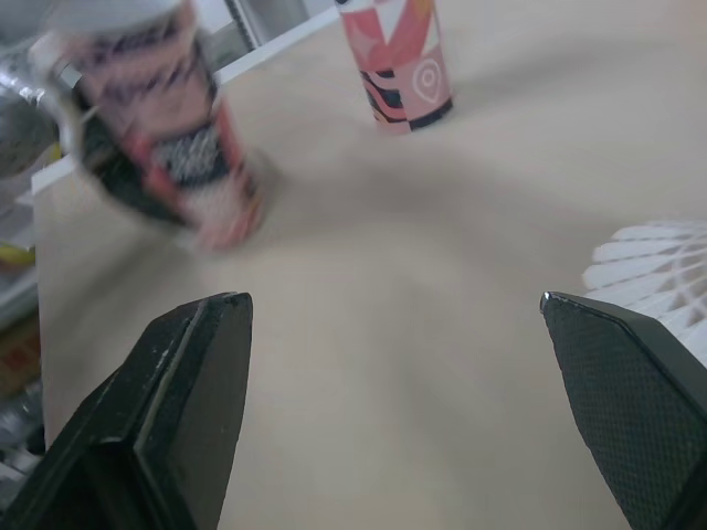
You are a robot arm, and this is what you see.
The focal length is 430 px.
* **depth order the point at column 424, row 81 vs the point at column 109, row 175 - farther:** The point at column 424, row 81
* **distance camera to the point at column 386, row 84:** 31.2 cm
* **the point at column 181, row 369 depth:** 6.3 cm
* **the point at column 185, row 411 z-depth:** 5.9 cm
